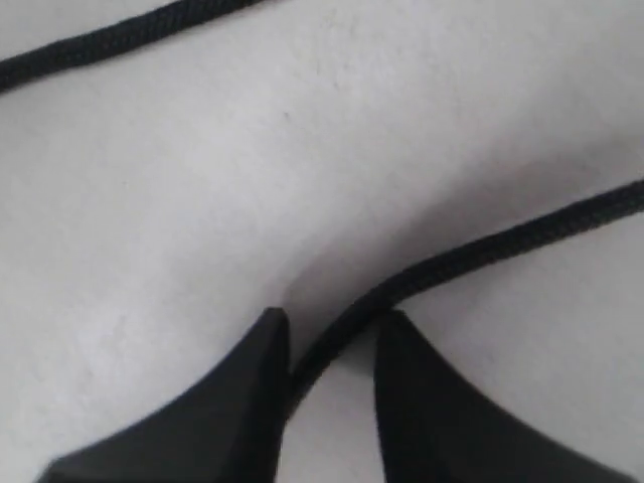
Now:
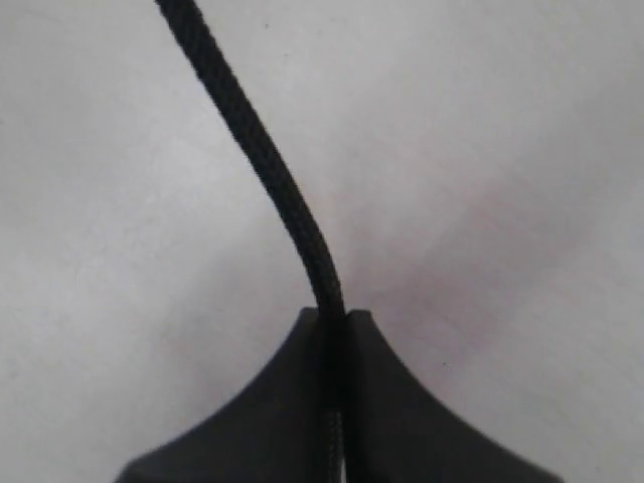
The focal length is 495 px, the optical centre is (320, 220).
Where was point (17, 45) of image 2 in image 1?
out of view
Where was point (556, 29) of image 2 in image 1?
out of view
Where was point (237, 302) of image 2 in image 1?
out of view
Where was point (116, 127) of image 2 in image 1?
out of view
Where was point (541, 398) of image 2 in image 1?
out of view
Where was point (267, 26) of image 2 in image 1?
out of view
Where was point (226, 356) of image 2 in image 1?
out of view
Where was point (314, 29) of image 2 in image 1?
out of view
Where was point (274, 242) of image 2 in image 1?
out of view
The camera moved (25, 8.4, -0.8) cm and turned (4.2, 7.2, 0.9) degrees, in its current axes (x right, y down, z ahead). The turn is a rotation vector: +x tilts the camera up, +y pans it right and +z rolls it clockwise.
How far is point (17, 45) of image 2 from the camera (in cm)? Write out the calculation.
Match in image 1: out of view, so can't triangulate
Depth ~ 13.7 cm
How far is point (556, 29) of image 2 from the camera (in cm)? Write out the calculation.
Match in image 1: out of view, so can't triangulate
Depth ~ 13.8 cm
